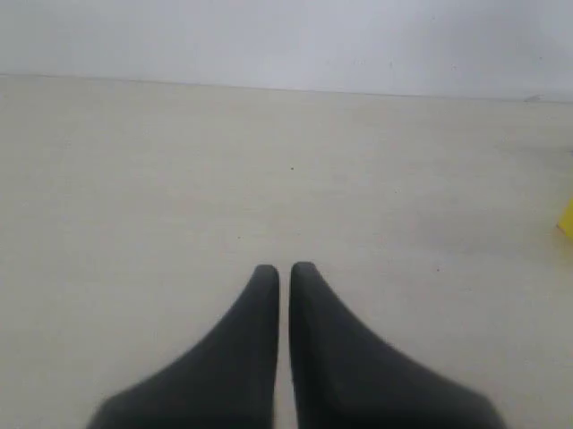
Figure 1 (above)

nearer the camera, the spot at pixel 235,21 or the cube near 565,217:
the cube near 565,217
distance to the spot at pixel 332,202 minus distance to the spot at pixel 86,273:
9.2 centimetres
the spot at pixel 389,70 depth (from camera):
64.8 centimetres
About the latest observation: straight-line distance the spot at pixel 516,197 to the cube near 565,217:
5.3 centimetres
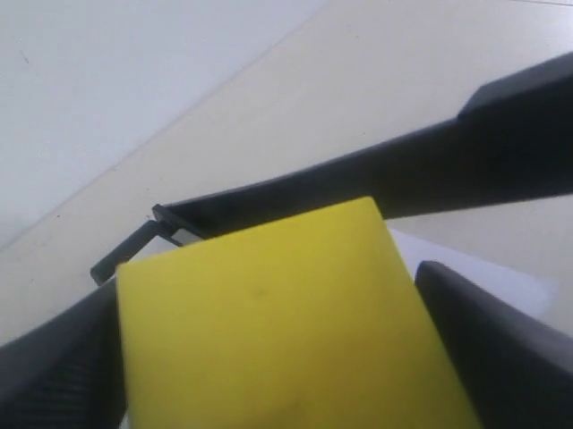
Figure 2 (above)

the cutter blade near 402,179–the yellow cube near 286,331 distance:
6.0 centimetres
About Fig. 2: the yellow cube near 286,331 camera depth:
8.4 centimetres
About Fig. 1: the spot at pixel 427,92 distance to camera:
67.0 centimetres
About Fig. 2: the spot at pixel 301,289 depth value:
9.2 centimetres
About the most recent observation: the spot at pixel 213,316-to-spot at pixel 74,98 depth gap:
22.7 centimetres
